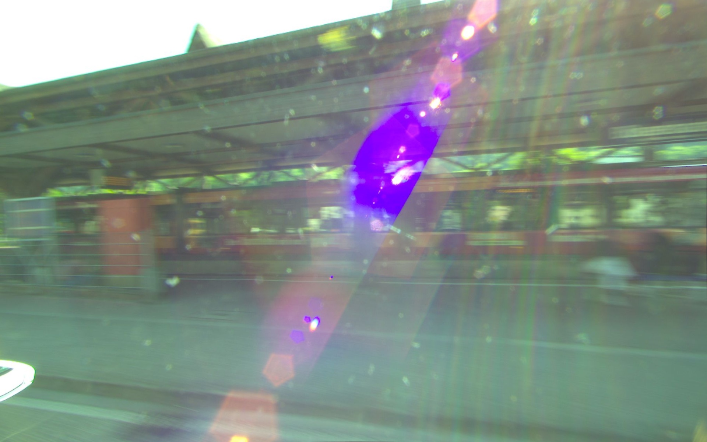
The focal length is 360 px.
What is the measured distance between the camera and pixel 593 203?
12951mm

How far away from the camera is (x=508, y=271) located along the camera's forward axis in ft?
38.5

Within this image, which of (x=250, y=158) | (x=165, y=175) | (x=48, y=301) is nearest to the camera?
(x=48, y=301)

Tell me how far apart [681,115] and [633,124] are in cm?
157

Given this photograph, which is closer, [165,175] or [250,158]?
[250,158]

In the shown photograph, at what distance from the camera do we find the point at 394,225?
15.0m

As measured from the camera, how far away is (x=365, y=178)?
23.1 feet

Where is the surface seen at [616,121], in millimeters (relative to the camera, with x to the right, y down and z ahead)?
(4201, -1634, 5788)

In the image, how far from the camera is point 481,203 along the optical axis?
13.9 meters

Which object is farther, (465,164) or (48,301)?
(465,164)

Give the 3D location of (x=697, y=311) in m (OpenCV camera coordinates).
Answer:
(5.23, 1.22, 5.51)

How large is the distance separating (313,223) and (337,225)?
1.31m

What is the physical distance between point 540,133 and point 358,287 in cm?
483

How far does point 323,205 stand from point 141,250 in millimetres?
9152

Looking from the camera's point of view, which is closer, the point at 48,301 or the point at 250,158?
the point at 48,301

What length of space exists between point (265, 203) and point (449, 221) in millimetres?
8004

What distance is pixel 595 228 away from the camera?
508 inches

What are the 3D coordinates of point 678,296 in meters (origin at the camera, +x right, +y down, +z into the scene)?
(5.67, 1.16, 6.33)

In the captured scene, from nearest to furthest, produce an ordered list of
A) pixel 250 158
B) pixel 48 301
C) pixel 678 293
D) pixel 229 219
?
pixel 678 293
pixel 48 301
pixel 250 158
pixel 229 219

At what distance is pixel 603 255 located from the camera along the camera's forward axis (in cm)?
628

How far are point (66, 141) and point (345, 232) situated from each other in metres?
10.1

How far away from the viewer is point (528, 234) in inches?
532

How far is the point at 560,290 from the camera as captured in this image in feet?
24.0
